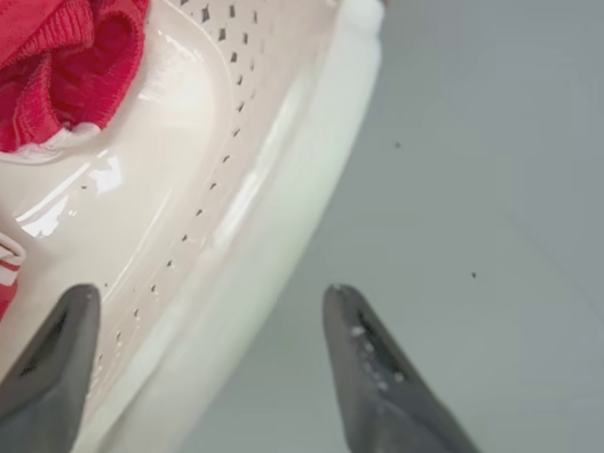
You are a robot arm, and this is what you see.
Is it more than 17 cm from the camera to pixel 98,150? yes
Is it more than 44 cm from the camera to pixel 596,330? no
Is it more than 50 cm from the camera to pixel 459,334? no
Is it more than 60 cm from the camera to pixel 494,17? no
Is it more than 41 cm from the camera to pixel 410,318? no
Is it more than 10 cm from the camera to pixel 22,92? yes
